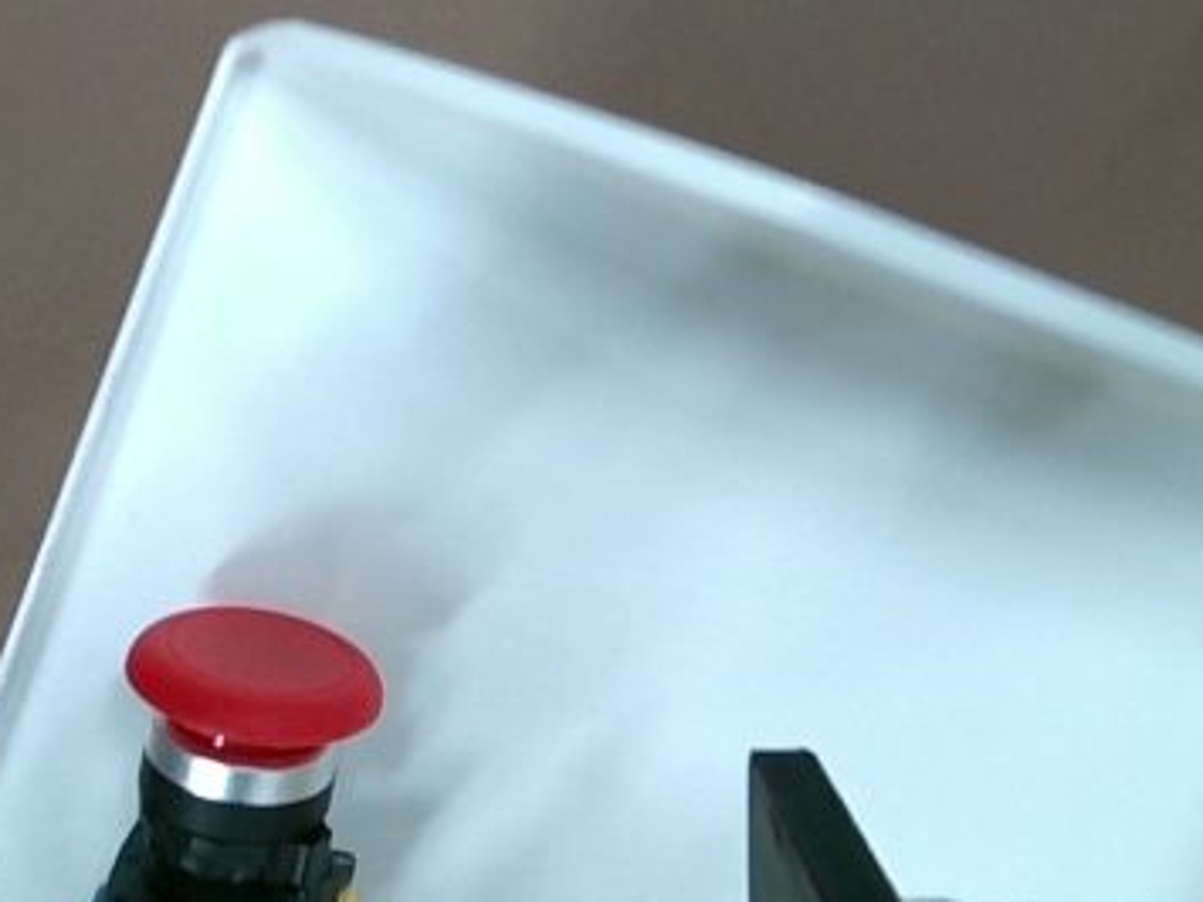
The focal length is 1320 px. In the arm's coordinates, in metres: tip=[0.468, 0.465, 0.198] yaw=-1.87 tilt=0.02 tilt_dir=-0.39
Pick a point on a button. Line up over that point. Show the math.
Button: pixel (245, 768)
Spot straight below the gripper: (371, 697)
Gap right in the image ≈ -0.019 m
Gap up in the image ≈ -0.008 m
Image right, in the arm's axes = (cos(yaw), sin(yaw)) = (cos(-1.87), sin(-1.87)) = (-0.295, -0.956)
Image up, in the arm's axes = (-sin(yaw), cos(yaw)) = (0.956, -0.295)
Move = gap right × image right + gap up × image up = -0.019 × (-0.295, -0.956) + (-0.008) × (0.956, -0.295) = (-0.002, 0.021) m
Target = tip + move = (0.468, 0.465) + (-0.002, 0.021) = (0.466, 0.486) m
Distance to move = √((-0.002)² + 0.021²) = 0.021 m
Lined up before the move (within 0.02 m)? 0.021 ≥ 0.02, so no
